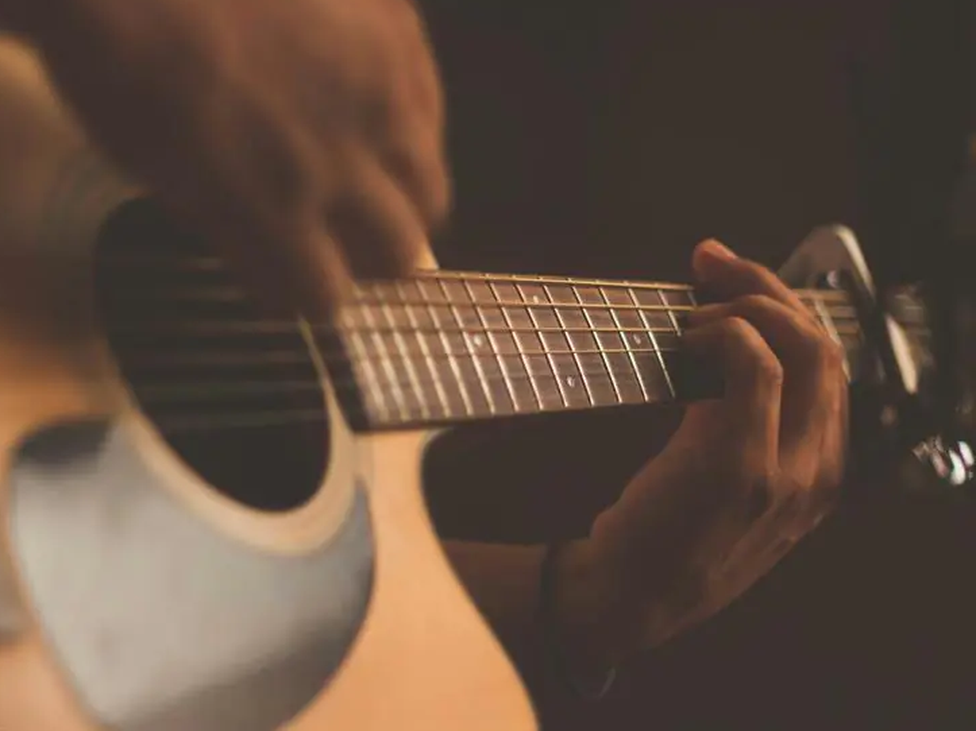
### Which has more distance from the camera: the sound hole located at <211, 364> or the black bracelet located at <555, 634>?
The black bracelet

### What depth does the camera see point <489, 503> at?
61.7 cm

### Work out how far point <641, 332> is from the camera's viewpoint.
62.2 cm

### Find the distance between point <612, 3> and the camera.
73.4 cm

